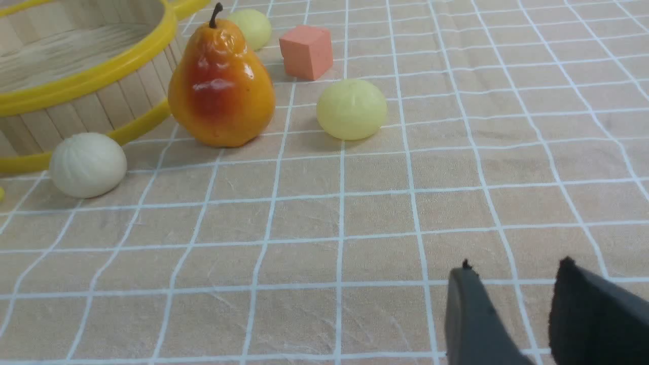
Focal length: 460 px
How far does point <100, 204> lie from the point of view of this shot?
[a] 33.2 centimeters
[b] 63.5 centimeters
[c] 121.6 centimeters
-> [a]
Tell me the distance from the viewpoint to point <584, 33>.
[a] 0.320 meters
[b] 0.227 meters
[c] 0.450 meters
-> [c]
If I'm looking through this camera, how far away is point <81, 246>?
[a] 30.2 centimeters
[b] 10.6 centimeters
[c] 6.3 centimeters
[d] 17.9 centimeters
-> [a]
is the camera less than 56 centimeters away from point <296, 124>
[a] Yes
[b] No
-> [a]
